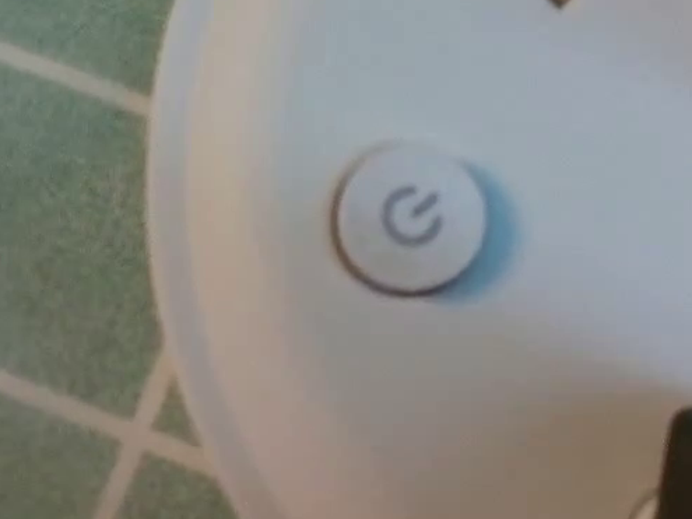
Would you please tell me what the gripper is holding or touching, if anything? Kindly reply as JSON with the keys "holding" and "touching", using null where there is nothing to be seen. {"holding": null, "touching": null}
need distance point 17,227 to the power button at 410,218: 0.056 m
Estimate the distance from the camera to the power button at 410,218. 0.125 m
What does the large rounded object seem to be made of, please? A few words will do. Smooth, hard plastic
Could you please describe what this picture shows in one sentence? A slightly blurry close-up shows a white, rounded object with a round button bearing a grey power symbol, resting on a green surface crossed by pale lines.
